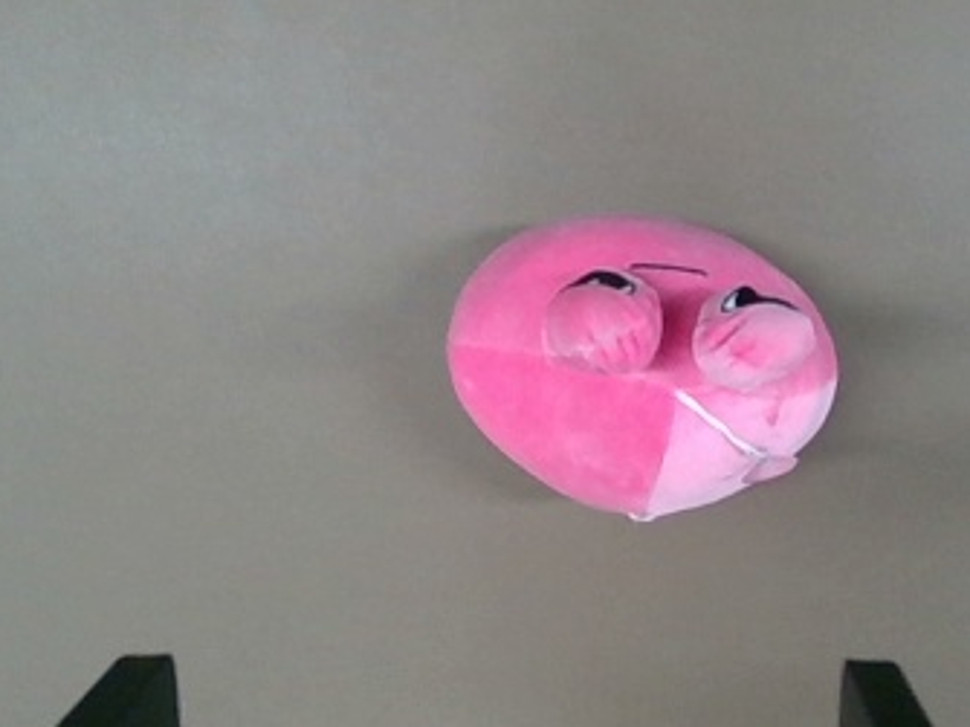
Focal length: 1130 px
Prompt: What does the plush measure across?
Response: 18.2 cm

